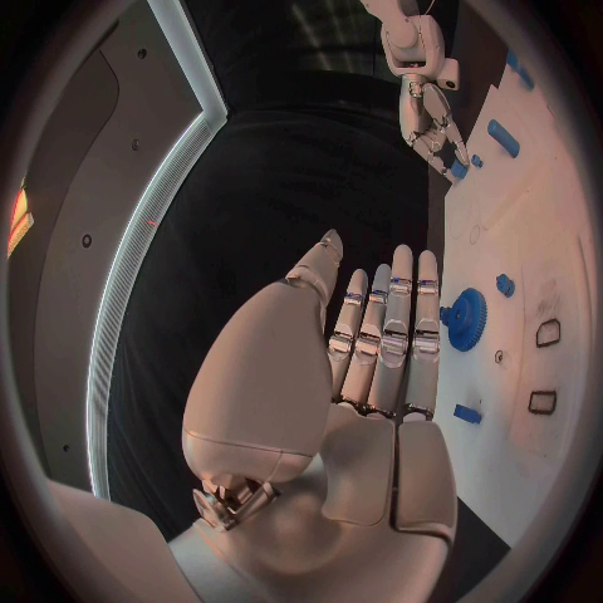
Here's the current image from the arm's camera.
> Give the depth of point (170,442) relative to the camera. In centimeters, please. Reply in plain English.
The camera sees point (170,442) at a depth of 54.2 cm.
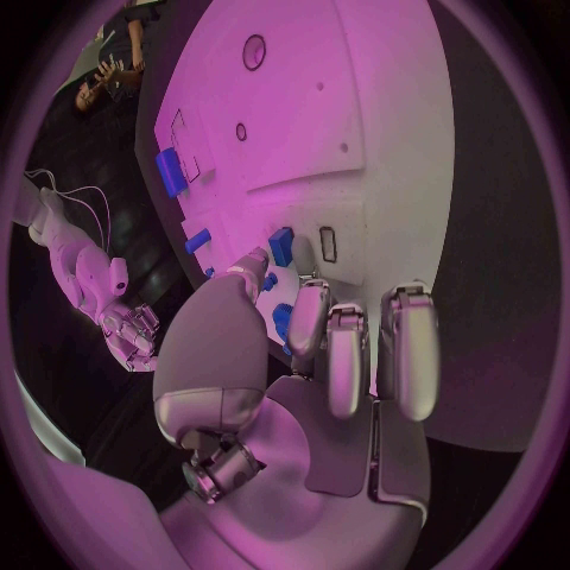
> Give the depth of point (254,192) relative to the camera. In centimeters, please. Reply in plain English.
The camera sees point (254,192) at a depth of 13.8 cm.
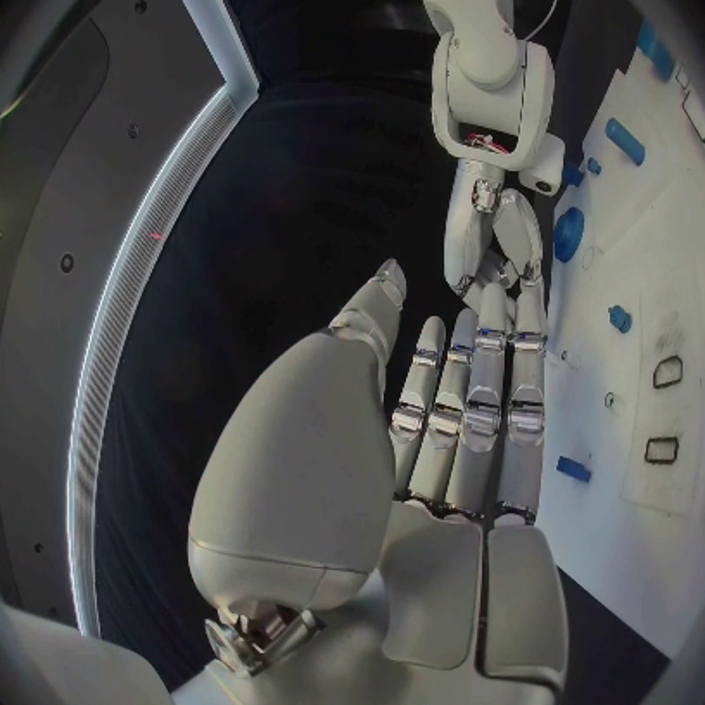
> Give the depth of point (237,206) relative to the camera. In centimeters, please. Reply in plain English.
The camera sees point (237,206) at a depth of 87.1 cm.
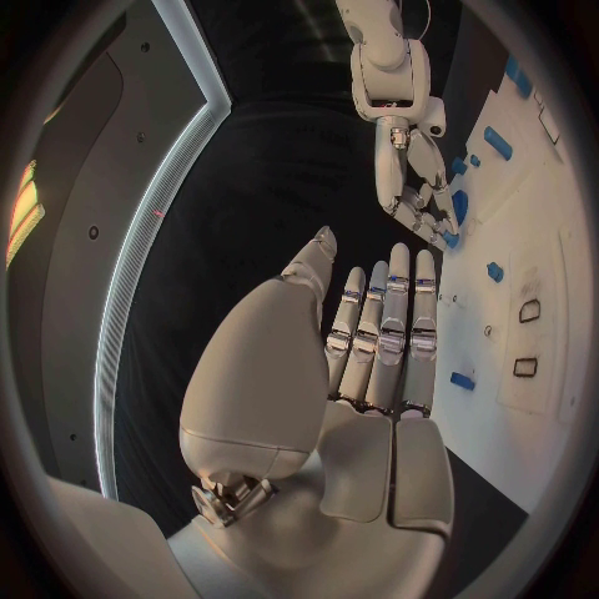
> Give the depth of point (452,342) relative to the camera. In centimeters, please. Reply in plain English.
The camera sees point (452,342) at a depth of 17.1 cm.
